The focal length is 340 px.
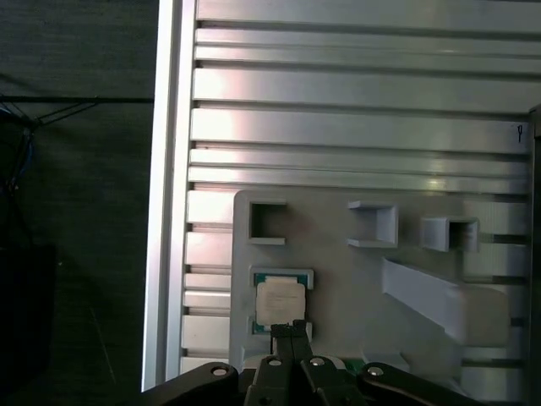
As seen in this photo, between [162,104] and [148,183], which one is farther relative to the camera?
[148,183]

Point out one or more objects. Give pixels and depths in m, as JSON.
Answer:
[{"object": "tray", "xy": [338, 271], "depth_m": 0.314}, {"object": "cpu", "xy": [281, 303], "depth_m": 0.298}]

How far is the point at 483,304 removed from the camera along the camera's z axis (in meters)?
0.174

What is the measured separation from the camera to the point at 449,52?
327 millimetres

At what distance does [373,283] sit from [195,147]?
21.4 cm

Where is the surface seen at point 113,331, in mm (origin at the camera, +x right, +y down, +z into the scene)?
(-547, 439, 1173)

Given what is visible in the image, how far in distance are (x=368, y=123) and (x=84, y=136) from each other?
1.184 m

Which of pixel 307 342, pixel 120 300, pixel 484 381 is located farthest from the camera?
pixel 120 300

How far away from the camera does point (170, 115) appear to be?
0.328m

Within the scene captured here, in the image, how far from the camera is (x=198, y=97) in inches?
12.87

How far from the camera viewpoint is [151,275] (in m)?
0.322

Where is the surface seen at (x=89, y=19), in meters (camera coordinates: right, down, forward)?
(-0.659, -0.687, 1.216)

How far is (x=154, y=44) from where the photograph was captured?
1.206m

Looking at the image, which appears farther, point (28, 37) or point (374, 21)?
point (28, 37)

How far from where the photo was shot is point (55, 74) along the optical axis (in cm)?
121.0

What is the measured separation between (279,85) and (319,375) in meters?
0.281

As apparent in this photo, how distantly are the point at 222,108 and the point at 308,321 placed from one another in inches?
8.58

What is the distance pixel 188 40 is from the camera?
328 mm
